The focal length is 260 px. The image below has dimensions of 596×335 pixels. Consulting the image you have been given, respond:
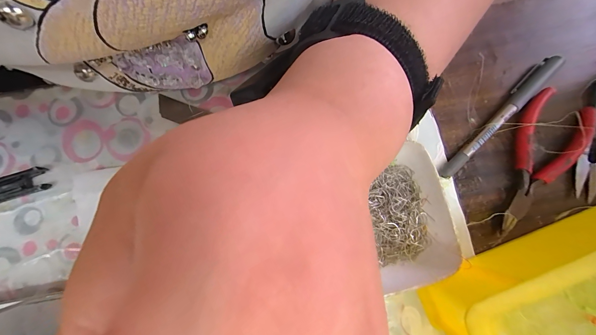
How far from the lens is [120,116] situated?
211mm

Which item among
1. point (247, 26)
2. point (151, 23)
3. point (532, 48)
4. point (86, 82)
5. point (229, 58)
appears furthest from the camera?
point (532, 48)

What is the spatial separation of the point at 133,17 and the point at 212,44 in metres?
0.054

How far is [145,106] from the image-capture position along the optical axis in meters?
0.211

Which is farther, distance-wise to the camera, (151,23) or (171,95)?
(171,95)

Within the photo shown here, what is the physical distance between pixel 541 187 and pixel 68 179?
37.3 cm

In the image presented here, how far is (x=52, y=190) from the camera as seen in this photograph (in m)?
0.200

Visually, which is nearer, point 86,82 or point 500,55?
point 86,82

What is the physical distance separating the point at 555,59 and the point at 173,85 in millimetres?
305

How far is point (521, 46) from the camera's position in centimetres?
22.3

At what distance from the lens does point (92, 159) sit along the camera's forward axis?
204mm

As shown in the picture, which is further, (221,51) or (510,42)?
(510,42)

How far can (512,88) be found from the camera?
0.699ft

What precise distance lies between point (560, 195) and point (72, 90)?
0.401m

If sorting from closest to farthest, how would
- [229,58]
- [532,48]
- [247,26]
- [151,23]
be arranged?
[151,23]
[247,26]
[229,58]
[532,48]

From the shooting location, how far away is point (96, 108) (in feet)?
0.689

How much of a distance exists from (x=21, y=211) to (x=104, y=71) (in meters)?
0.129

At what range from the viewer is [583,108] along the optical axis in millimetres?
209

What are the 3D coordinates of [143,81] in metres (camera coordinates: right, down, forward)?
(-0.114, -0.064, 0.190)

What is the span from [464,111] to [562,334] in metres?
0.174

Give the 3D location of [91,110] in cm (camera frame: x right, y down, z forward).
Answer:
(-16.8, -4.7, 21.0)

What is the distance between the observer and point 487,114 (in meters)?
0.208

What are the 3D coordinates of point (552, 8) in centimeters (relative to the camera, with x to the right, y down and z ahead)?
(22.4, -14.0, 22.6)
